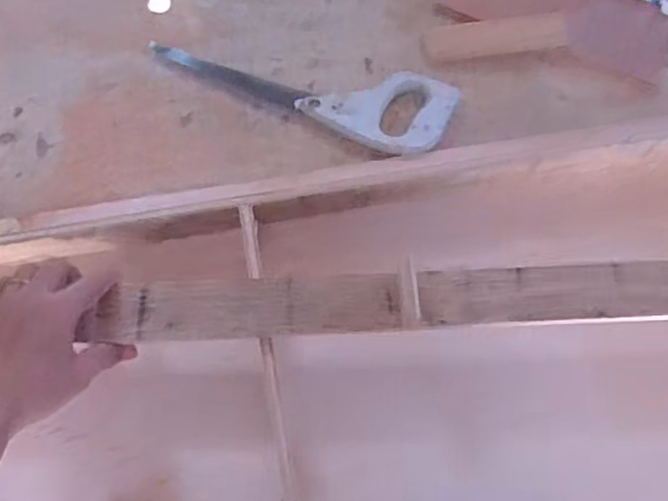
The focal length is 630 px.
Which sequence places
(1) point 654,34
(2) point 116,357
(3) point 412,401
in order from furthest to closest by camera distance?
(1) point 654,34 → (3) point 412,401 → (2) point 116,357

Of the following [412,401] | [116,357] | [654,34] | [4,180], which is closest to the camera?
[116,357]

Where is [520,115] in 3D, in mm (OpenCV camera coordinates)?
(215, -157, 716)

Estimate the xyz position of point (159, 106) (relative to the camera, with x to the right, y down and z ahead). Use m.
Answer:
(-0.200, -0.166, 0.703)

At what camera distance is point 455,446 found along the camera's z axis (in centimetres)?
58.9

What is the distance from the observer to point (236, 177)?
676mm

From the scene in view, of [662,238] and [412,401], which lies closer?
[412,401]

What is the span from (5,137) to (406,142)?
0.442 metres

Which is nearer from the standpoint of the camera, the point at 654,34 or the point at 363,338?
the point at 363,338

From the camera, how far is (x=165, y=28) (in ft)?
2.433

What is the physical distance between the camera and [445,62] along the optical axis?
726mm

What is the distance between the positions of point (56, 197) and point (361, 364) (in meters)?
0.362

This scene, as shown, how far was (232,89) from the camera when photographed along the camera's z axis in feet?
2.339

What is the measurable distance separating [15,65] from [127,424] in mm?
433

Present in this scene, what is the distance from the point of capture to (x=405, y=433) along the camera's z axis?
1.934 ft

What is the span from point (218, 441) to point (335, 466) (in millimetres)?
108

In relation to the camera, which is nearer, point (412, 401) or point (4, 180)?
point (412, 401)

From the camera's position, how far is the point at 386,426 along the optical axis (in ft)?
1.935

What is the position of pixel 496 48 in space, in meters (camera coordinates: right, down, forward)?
(0.191, -0.238, 0.722)

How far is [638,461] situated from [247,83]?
21.84 inches

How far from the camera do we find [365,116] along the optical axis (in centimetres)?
68.2

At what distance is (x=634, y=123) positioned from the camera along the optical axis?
0.690m

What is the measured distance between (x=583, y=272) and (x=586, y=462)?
6.93 inches
